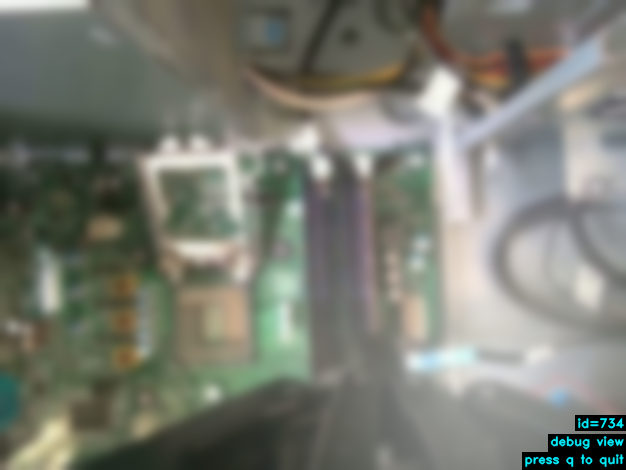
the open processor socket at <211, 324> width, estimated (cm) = 3.9
